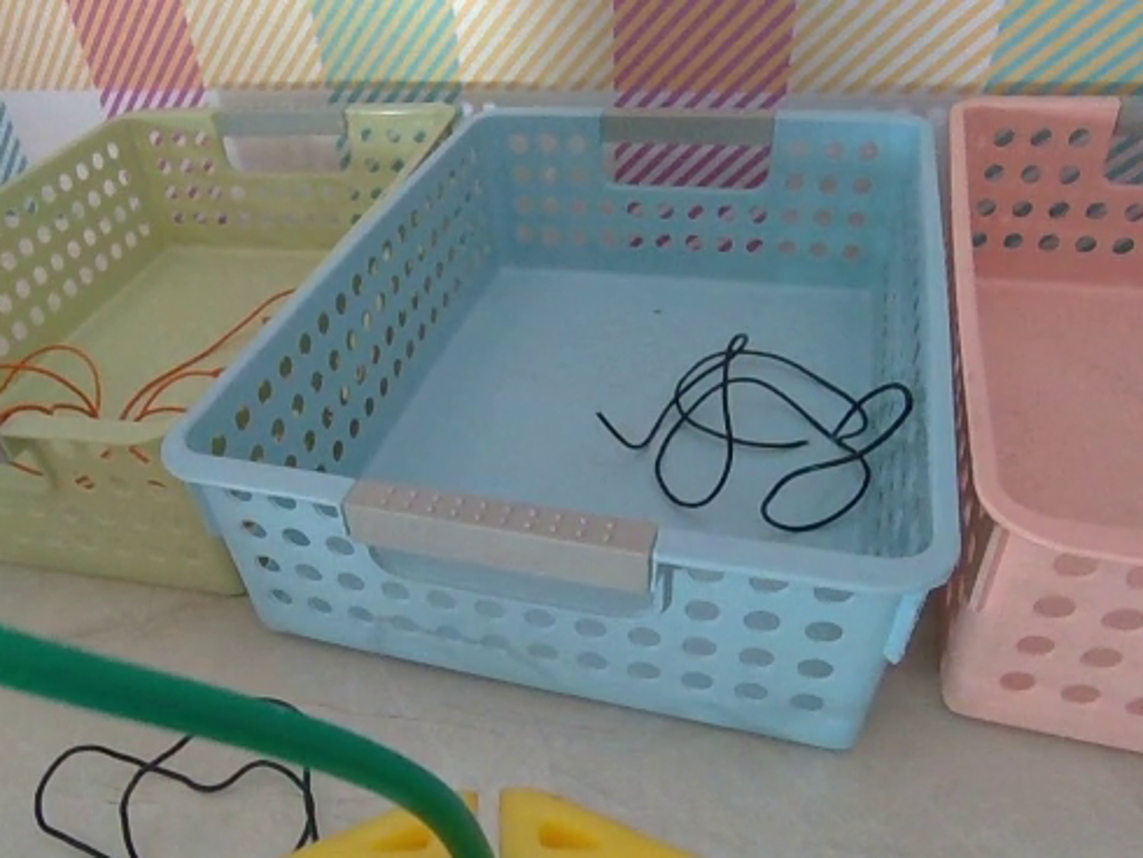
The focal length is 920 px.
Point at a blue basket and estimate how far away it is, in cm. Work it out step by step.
Position in the image: (453, 495)
Opposite edges: (183, 423), (953, 431)
Size in pixels = √((953 - 183)² + (431 - 423)²) = 770 px
Physical size ≈ 21.1 cm
Depth = focal length · physical size / size in pixels = 920 · 21.1 / 770 = 25.2 cm
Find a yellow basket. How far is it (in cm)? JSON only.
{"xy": [134, 248], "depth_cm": 53.8}
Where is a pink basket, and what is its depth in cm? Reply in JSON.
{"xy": [1092, 283], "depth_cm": 41.8}
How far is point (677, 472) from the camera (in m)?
0.354
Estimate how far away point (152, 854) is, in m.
0.257
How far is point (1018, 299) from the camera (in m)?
0.418
